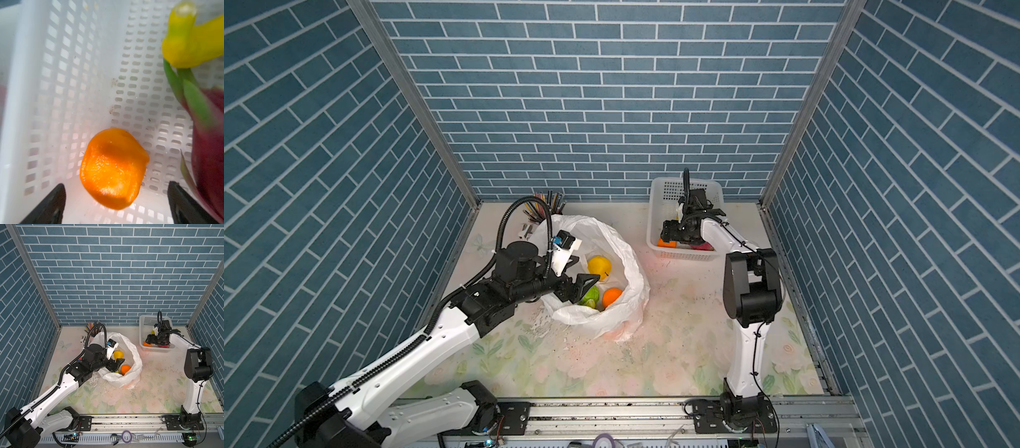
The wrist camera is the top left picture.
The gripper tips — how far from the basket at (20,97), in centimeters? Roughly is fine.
9 centimeters
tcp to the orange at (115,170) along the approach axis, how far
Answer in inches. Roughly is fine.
1 inch
